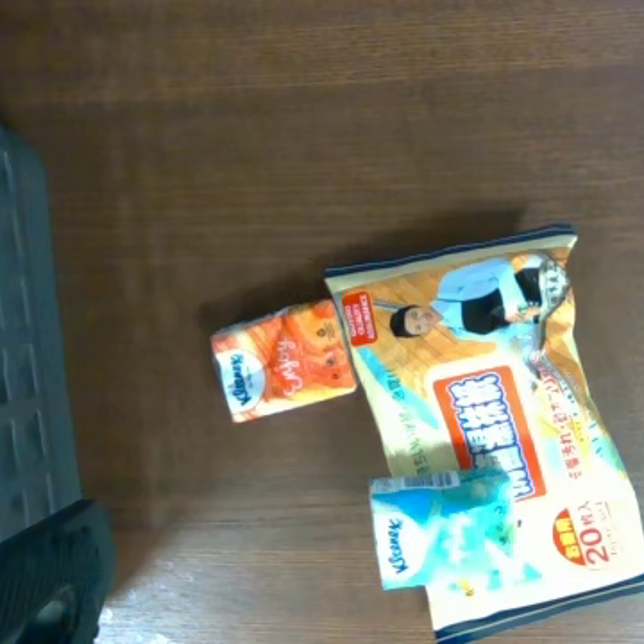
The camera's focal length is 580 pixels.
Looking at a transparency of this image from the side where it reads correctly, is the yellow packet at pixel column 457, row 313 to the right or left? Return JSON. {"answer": "right"}
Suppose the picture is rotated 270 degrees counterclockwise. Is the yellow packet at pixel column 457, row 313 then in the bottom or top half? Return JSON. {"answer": "bottom"}
